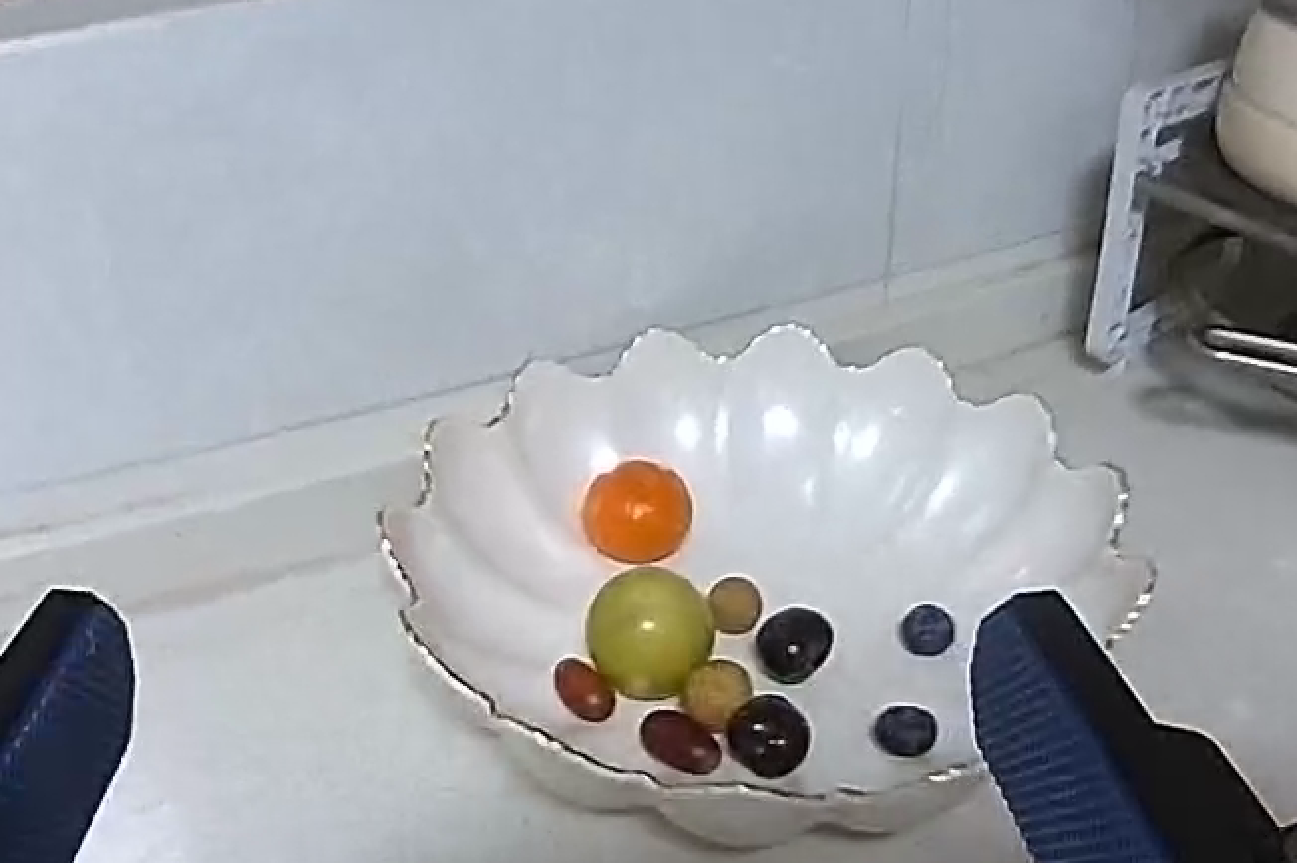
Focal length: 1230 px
If the picture were flipped upside down, would the blueberry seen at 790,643 be below the orange fruit seen at 637,508?
no
If this picture were rotated 90 degrees clockwise, which of the blueberry or the orange fruit seen at 637,508 would be further left?
the blueberry
